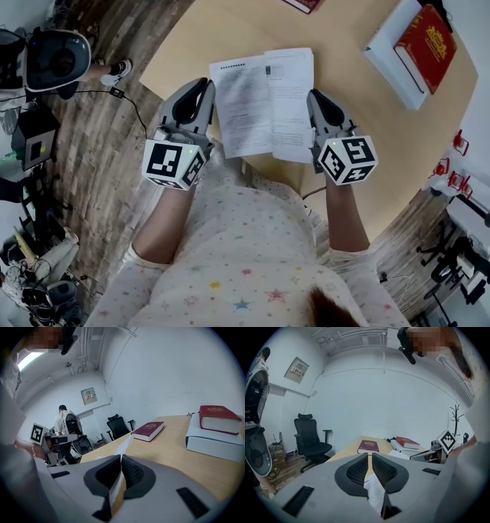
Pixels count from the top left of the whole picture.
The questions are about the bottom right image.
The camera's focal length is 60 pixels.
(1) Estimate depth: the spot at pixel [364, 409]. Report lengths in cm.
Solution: About 95.8 cm.
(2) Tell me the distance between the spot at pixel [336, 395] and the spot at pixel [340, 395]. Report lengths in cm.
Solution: Around 10.5 cm, point to point.
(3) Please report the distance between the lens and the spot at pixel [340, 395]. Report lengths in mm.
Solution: Approximately 1007 mm.
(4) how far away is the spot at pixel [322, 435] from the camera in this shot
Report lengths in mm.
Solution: The spot at pixel [322, 435] sits about 1086 mm away.
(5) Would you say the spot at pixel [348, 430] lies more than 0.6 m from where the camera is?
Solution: Yes
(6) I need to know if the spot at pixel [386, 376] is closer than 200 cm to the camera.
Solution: Yes
